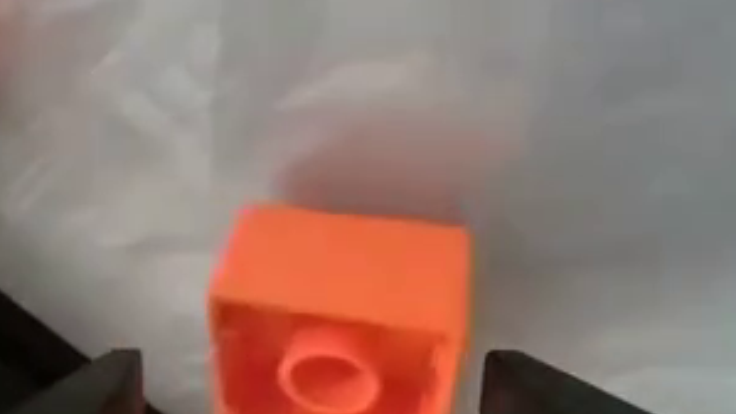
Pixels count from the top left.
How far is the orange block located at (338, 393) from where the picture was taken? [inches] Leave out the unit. 4.3
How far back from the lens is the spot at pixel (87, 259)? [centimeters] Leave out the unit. 13.7
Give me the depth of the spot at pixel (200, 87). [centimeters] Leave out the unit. 11.6
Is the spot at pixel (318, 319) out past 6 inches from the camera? no
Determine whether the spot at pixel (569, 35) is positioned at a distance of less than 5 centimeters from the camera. no
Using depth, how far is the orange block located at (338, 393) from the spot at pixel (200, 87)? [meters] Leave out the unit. 0.048
